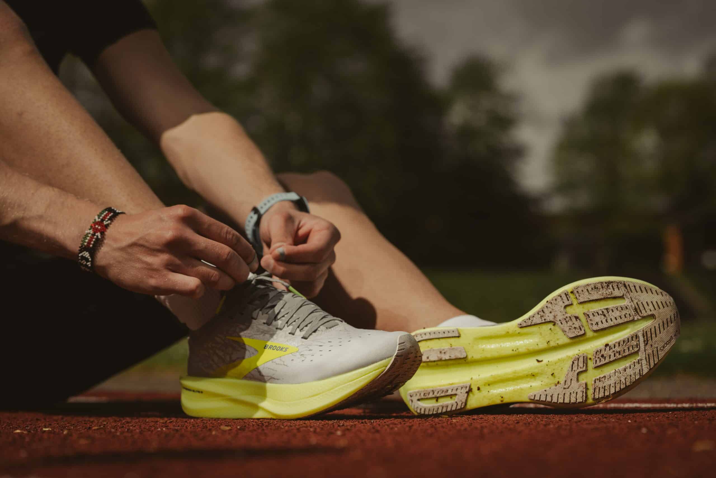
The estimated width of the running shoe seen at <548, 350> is 12.3 cm.
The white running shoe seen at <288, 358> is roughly 12.4 cm across.
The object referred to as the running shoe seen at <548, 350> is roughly 28.4 cm long.
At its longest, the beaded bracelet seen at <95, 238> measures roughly 6.4 cm.
